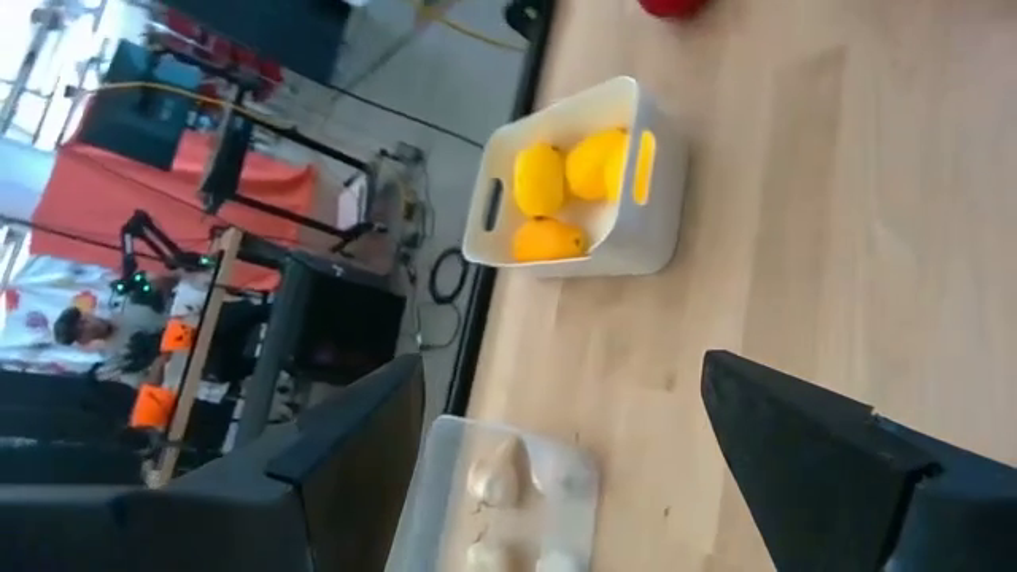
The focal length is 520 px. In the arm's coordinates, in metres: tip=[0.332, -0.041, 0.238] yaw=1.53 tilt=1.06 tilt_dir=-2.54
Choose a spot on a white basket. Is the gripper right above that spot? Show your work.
White basket: pixel (633, 229)
Spot straight below the gripper: (888, 463)
Offset right in the image ~ -0.104 m
Offset up in the image ~ 0.164 m
Image right, in the arm's axes = (cos(yaw), sin(yaw)) = (cos(1.53), sin(1.53)) = (0.041, 0.999)
Image up, in the arm's axes = (-sin(yaw), cos(yaw)) = (-0.999, 0.041)
Move = offset right * image right + offset up * image up = -0.104 * (0.041, 0.999) + 0.164 * (-0.999, 0.041) = (-0.168, -0.097) m
Target = tip + move = (0.332, -0.041) + (-0.168, -0.097) = (0.164, -0.138) m
Distance to move = sqrt((-0.168)**2 + (-0.097)**2) = 0.194 m
Lined up (within 0.02 m)? 0.194 >= 0.02, so no
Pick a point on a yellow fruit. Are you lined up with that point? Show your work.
Yellow fruit: pixel (537, 177)
Spot straight below the gripper: (888, 463)
Offset right in the image ~ -0.188 m
Offset up in the image ~ 0.251 m
Image right, in the arm's axes = (cos(yaw), sin(yaw)) = (cos(1.53), sin(1.53)) = (0.041, 0.999)
Image up, in the arm's axes = (-sin(yaw), cos(yaw)) = (-0.999, 0.041)
Move = offset right * image right + offset up * image up = -0.188 * (0.041, 0.999) + 0.251 * (-0.999, 0.041) = (-0.258, -0.178) m
Target = tip + move = (0.332, -0.041) + (-0.258, -0.178) = (0.074, -0.219) m
Distance to move = sqrt((-0.258)**2 + (-0.178)**2) = 0.313 m
Lined up (within 0.02 m)? 0.313 >= 0.02, so no
